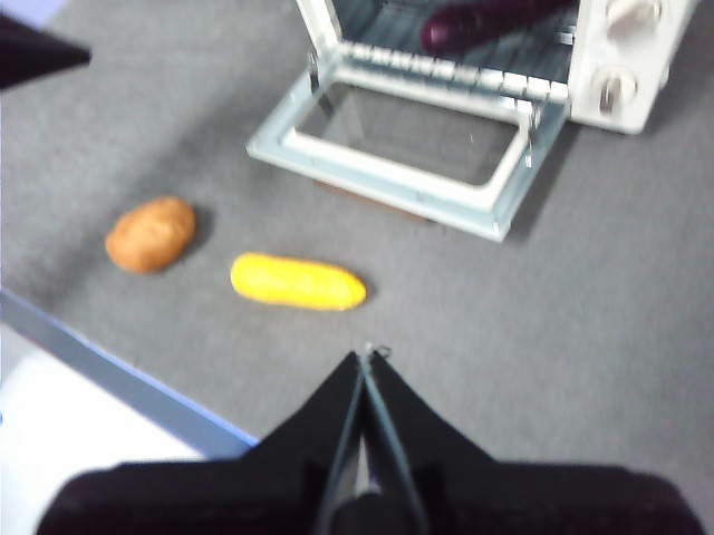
In the camera's frame, moving the oven at pixel (425, 125) to where the dark purple eggplant at pixel (457, 27) is takes 15 mm right, 55 mm up and 113 mm back.
Toward the dark purple eggplant at pixel (457, 27), the yellow corn cob at pixel (263, 278) must move in the image in this vertical direction: up.
Measured against the yellow corn cob at pixel (263, 278), the oven at pixel (425, 125) falls to the right in the image.
